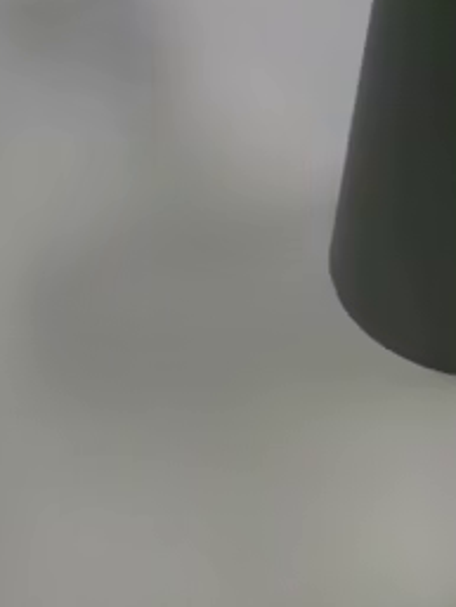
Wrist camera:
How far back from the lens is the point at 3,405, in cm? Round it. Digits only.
50

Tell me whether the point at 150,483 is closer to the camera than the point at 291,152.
Yes.

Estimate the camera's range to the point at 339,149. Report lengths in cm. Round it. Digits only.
69

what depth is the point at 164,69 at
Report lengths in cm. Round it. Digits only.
74

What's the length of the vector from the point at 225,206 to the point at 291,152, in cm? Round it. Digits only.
8

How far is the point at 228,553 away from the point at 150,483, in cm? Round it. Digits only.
6

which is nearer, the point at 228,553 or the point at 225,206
point at 228,553

